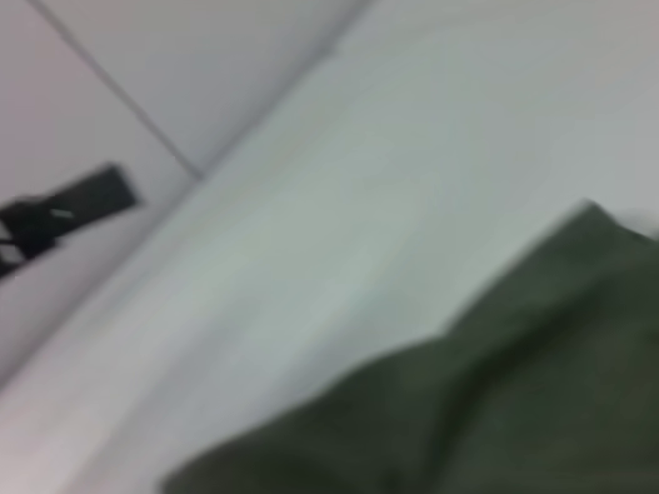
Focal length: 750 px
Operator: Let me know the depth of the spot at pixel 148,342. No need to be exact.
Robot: Approx. 623 millimetres.
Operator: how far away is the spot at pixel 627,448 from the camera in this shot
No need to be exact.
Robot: Approx. 244 millimetres.
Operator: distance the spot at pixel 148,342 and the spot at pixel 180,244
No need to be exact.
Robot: Approx. 161 millimetres.
